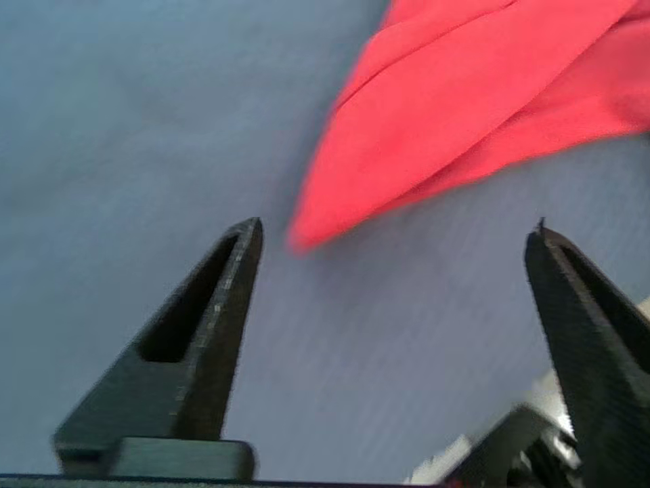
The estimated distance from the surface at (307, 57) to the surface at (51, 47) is 10.0 cm.
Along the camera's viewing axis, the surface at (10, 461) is 15.6 cm out.
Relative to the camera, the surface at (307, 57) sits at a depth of 18.9 cm.
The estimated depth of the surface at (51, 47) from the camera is 18.3 cm.
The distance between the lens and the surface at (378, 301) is 18.4 cm.
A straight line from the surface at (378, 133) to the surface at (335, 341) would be 8.5 cm long.
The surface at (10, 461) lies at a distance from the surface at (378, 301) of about 14.0 cm.
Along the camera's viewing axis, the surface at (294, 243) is 17.8 cm out.
